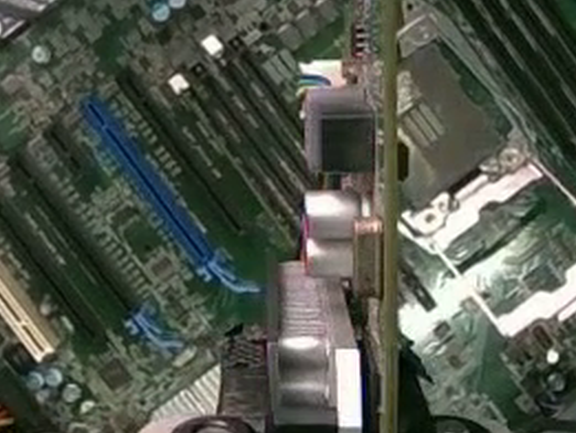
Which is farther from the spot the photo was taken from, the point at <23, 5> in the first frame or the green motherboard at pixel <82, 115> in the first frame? green motherboard at pixel <82, 115> in the first frame
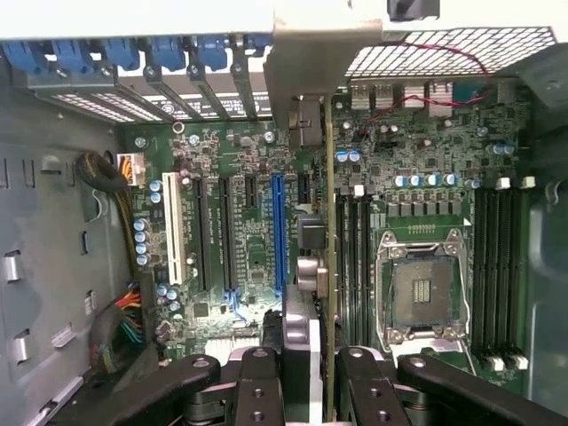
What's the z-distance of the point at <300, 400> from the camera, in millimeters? 112
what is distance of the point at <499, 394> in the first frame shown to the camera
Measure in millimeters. 418
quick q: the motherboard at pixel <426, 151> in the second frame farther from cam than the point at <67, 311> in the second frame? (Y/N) Y
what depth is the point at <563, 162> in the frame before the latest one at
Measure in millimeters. 400
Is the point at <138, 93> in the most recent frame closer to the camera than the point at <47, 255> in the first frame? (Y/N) Y
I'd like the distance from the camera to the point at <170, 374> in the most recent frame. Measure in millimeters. 95
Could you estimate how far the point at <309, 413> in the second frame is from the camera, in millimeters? 112
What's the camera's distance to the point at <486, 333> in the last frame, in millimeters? 289
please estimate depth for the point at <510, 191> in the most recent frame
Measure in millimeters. 273
